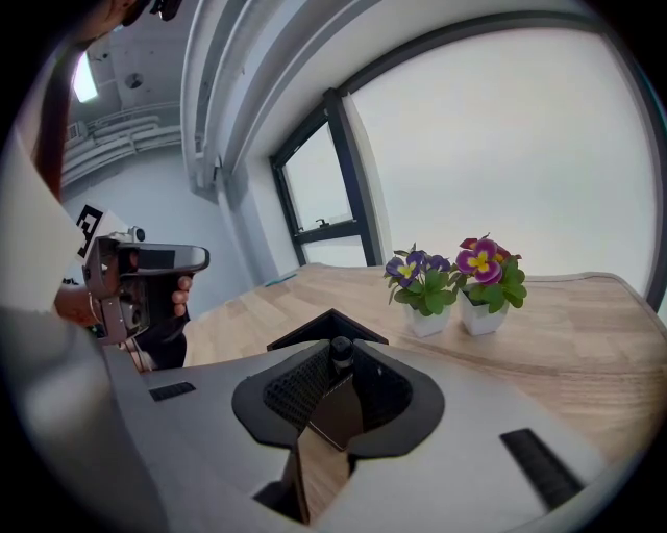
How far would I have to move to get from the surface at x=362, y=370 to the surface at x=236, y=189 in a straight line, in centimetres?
~231.3 centimeters.
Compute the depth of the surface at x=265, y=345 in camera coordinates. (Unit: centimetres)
~32.1 centimeters.
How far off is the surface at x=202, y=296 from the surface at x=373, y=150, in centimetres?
~227.9 centimeters.
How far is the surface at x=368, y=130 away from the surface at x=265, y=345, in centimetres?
~108.9 centimeters.
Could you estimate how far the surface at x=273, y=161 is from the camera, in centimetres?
~134.7 centimeters.
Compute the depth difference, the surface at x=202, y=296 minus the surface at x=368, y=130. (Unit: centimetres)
~82.0 centimeters.
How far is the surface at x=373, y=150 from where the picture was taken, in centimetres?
~76.4 centimeters.
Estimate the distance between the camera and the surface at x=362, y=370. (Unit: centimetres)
~8.8 centimeters.
